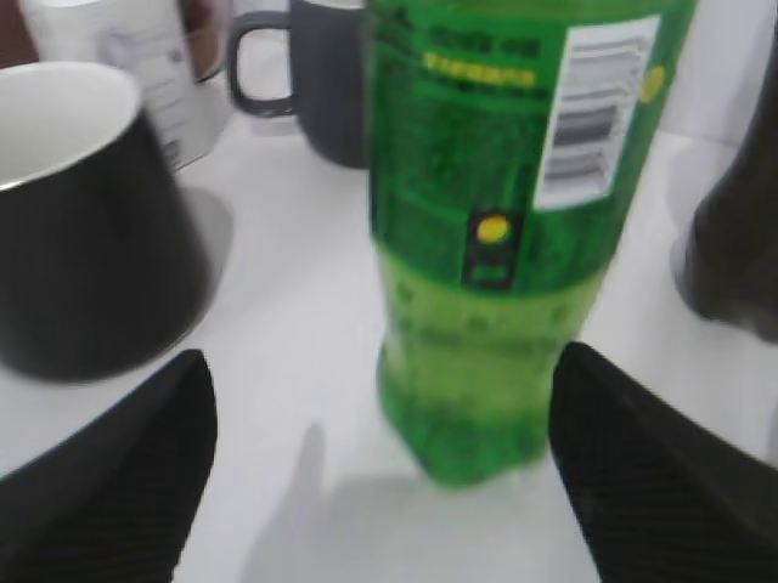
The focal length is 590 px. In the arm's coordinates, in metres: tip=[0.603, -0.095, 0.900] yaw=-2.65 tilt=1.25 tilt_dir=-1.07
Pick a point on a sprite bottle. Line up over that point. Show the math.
Sprite bottle: pixel (509, 218)
Where the gripper would land: (390, 536)
Error right in the picture: about 0.023 m
Error up in the picture: about 0.016 m
Picture right, in the arm's axes = (cos(yaw), sin(yaw)) = (cos(-2.65), sin(-2.65)) = (-0.882, -0.472)
Picture up, in the arm's axes = (-sin(yaw), cos(yaw)) = (0.472, -0.882)
Move = error right * picture right + error up * picture up = 0.023 * (-0.882, -0.472) + 0.016 * (0.472, -0.882) = (-0.013, -0.025) m
Target = tip + move = (0.603, -0.095) + (-0.013, -0.025) = (0.590, -0.120) m
Distance to move = sqrt((-0.013)^2 + (-0.025)^2) = 0.028 m
Already lined up (within 0.02 m)? 0.028 >= 0.02, so no
